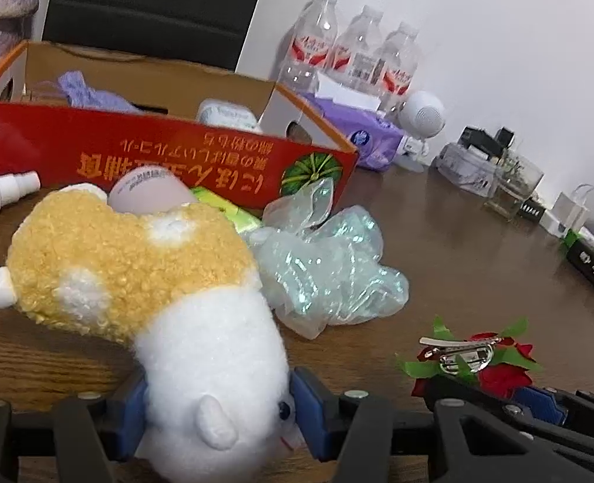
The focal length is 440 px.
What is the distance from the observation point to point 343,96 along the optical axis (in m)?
0.609

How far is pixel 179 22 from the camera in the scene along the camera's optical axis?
1.579ft

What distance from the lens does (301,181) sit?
0.392m

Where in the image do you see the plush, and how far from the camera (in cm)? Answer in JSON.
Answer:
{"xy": [135, 273], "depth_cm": 14.2}

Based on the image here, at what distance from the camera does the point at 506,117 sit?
80.9cm

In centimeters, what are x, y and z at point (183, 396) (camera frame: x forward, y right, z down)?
(11.9, -3.2, 4.5)

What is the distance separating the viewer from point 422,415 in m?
0.102

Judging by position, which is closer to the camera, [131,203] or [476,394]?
[476,394]

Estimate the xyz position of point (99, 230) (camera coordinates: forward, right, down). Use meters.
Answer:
(0.145, -0.070, -0.005)

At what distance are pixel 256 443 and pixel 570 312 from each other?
0.545 metres

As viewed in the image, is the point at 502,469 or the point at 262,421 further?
the point at 262,421

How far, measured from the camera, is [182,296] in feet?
0.474

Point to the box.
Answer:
[164, 161]

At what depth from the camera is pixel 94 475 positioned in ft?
0.200

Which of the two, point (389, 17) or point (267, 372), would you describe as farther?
point (389, 17)

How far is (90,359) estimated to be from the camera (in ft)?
0.643

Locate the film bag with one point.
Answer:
[334,267]

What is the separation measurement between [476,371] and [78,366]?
19.2 centimetres

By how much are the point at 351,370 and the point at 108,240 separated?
0.176 metres

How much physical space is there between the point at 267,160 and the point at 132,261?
237 mm
